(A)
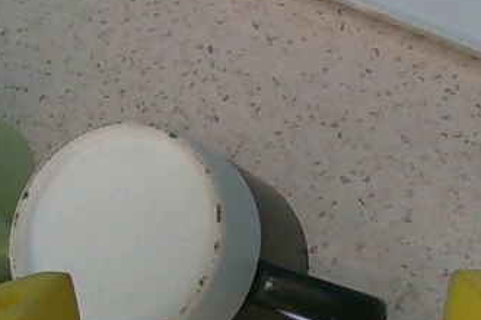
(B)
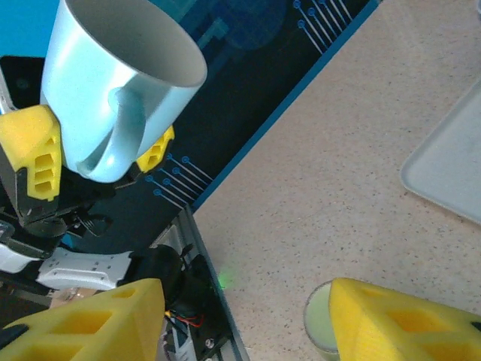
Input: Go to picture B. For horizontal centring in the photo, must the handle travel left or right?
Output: right
